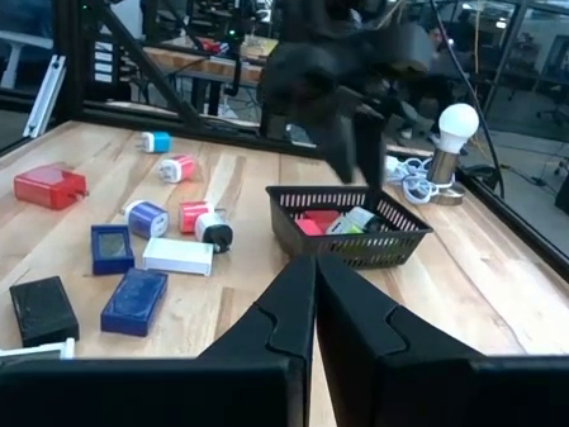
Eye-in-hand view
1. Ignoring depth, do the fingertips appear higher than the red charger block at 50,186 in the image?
No.
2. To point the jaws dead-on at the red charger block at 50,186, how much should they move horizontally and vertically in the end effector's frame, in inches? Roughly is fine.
The gripper should go 10 in left and 3 in down.
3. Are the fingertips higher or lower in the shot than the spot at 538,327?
In the shot, the fingertips appear higher than the spot at 538,327.
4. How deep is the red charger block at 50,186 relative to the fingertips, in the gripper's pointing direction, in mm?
About 322 mm.
